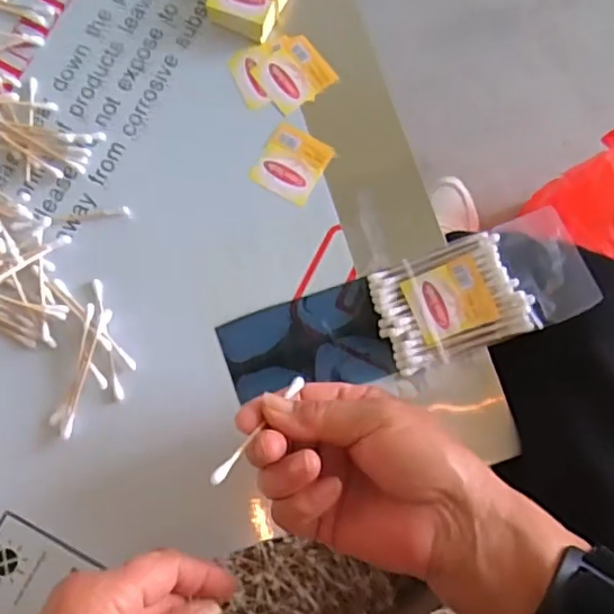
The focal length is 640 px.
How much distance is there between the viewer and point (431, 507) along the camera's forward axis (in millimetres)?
277

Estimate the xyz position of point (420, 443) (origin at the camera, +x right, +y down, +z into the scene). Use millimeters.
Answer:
(49, 59, 276)

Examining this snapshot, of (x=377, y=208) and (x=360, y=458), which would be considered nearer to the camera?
(x=360, y=458)

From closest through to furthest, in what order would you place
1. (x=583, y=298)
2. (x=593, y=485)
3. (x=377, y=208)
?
1. (x=593, y=485)
2. (x=583, y=298)
3. (x=377, y=208)

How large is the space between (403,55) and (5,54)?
2.410ft

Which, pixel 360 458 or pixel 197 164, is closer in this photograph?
pixel 360 458

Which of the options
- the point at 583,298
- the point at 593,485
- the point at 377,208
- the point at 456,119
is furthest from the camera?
the point at 456,119

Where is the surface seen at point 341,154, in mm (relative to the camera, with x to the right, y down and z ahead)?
(21, -95, 394)

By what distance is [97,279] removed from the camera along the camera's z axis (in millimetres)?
380

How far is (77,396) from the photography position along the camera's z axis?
0.36 m

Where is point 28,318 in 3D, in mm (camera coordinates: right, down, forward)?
(-162, 7, 370)

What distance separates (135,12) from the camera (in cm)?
41.6

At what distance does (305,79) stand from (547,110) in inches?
23.21

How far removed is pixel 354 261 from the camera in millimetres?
382

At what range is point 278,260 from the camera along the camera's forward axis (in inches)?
15.07

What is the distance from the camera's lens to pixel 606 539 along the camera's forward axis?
0.989 ft

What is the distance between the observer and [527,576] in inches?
10.12

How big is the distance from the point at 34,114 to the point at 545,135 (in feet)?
2.22

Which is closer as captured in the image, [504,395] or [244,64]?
[504,395]

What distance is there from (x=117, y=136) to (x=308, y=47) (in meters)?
0.14

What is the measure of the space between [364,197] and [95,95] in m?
0.18

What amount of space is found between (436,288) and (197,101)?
19.2 centimetres

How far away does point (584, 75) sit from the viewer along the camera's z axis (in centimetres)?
90.6
